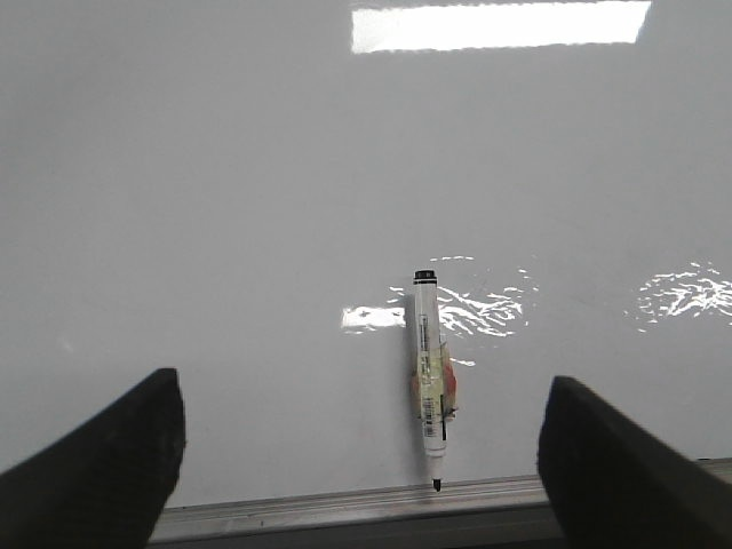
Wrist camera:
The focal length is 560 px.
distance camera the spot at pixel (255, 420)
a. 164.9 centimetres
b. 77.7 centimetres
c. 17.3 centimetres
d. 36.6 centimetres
d.
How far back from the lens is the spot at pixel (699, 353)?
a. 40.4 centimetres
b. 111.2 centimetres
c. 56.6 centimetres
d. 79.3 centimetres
a.
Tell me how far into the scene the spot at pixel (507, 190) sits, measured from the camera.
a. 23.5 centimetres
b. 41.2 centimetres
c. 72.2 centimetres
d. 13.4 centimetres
b.
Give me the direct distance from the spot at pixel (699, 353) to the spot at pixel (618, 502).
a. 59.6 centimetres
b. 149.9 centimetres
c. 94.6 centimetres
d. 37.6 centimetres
d.
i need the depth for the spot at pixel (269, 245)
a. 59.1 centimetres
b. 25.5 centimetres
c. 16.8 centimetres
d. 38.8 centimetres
d.
